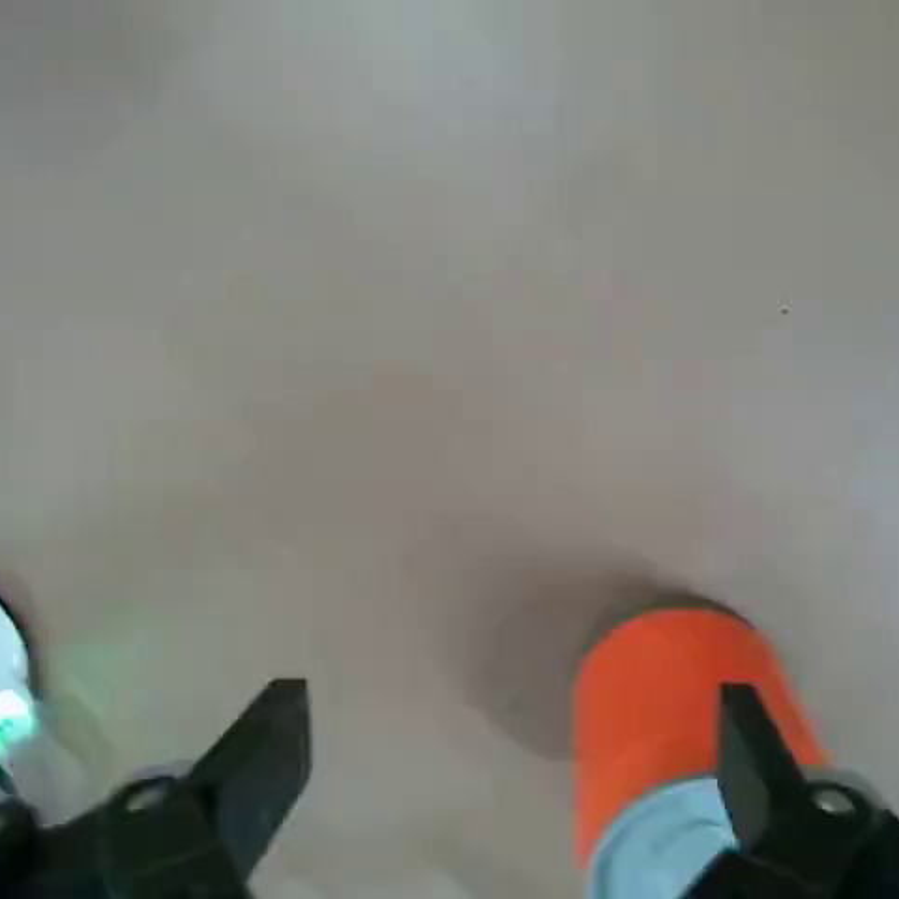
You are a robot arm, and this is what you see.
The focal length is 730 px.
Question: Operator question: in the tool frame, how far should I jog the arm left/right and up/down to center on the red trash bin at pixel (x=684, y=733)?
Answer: Move 8.2 cm to the right and 15.2 cm down.

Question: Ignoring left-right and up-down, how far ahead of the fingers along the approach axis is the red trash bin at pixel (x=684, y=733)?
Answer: 27.1 cm or so.

